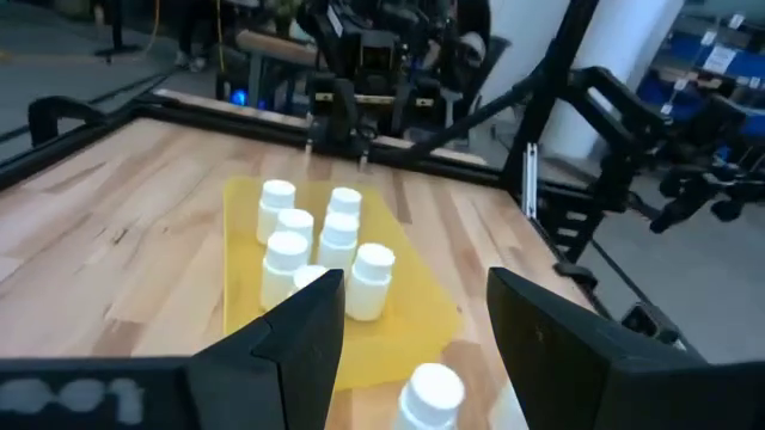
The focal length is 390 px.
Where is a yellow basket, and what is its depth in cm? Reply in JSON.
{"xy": [397, 342], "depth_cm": 29.6}
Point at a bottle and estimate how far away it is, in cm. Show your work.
Pixel: (365, 292)
Edges: (358, 319), (379, 245)
Size in the image = sqrt((379 - 358)^2 + (319 - 245)^2) = 77 px
Real size ≈ 7.7 cm
Depth = focal length * real size / size in the image = 390 * 7.7 / 77 = 39.0 cm
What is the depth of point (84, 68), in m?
3.054
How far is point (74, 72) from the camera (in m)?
2.953
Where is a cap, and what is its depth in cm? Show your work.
Pixel: (277, 196)
Edges: (262, 193), (294, 193)
Size in the image = 294 - 262 = 32 px
Real size ≈ 3.5 cm
Depth = focal length * real size / size in the image = 390 * 3.5 / 32 = 42.7 cm
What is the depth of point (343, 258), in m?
0.406
